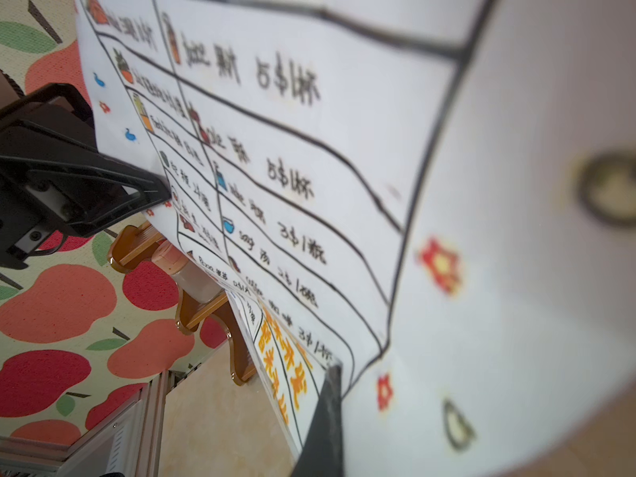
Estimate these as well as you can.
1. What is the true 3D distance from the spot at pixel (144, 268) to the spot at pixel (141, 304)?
approx 0.088 m
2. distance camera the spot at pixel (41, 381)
That's 0.610 m.
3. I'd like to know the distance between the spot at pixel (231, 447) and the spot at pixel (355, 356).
Best guess: 0.523 m.
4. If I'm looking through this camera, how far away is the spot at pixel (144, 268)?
0.575 m from the camera.
